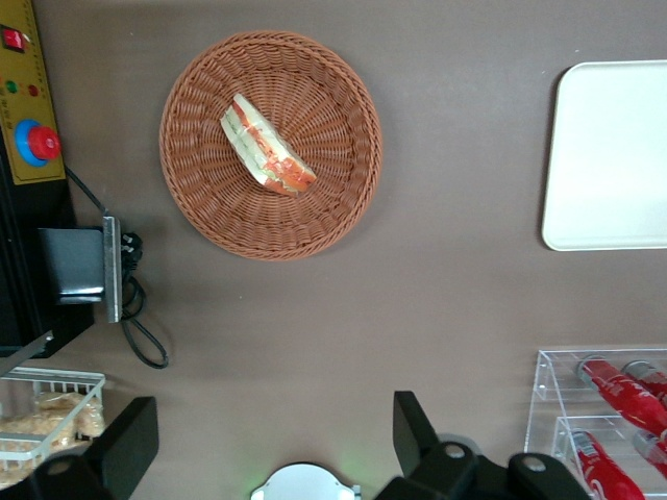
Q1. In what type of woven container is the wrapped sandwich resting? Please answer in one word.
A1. Basket

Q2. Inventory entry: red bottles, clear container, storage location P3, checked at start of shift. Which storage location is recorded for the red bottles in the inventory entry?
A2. The recorded storage location is P3.

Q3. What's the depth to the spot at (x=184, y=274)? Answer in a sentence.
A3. The depth is 63.3 cm.

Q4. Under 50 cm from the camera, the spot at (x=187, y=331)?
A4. no

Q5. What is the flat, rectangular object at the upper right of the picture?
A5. A white tray

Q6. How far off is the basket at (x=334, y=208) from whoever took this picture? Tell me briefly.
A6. Roughly 57.9 cm.

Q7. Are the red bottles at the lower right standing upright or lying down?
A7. The red bottles are lying down.

